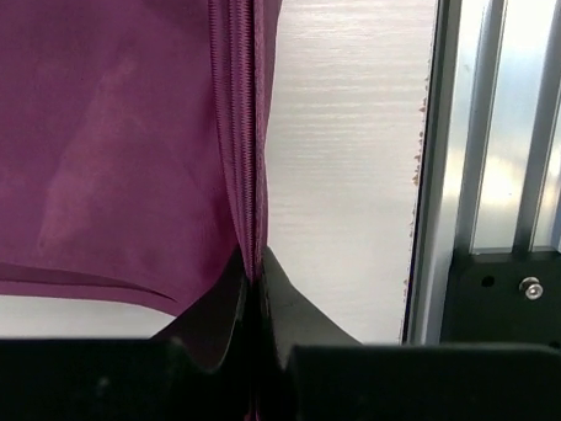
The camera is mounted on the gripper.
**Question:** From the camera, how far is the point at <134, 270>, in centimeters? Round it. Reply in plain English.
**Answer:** Relative to the camera, the point at <134, 270> sits at a depth of 23 cm.

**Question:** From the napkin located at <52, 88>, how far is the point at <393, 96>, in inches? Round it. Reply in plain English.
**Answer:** The actual distance between the napkin located at <52, 88> and the point at <393, 96> is close to 6 in.

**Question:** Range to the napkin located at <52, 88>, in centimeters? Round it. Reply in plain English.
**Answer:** The camera sees the napkin located at <52, 88> at a depth of 19 cm.

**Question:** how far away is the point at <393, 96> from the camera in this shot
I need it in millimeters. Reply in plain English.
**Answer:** Along the camera's viewing axis, the point at <393, 96> is 208 mm out.

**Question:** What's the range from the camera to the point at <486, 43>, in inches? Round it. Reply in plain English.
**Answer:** Relative to the camera, the point at <486, 43> sits at a depth of 8 in.

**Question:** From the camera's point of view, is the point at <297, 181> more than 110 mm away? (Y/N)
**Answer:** Y

